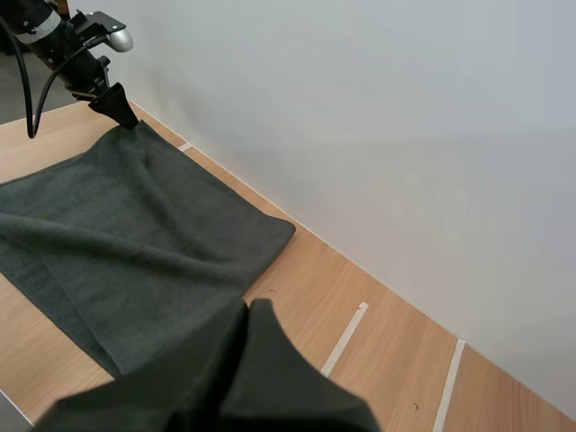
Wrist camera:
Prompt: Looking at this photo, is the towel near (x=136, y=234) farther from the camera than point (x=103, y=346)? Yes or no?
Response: yes

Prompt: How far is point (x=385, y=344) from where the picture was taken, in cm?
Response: The distance from the camera to point (x=385, y=344) is 52.8 cm.

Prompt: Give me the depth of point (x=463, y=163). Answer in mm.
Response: Point (x=463, y=163) appears at a camera distance of 422 mm.

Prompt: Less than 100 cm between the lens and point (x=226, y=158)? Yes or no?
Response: yes

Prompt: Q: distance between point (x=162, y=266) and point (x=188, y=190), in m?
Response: Measured in 3D, the distance from point (x=162, y=266) to point (x=188, y=190) is 0.164 m.

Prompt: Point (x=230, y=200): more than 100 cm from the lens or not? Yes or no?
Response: no

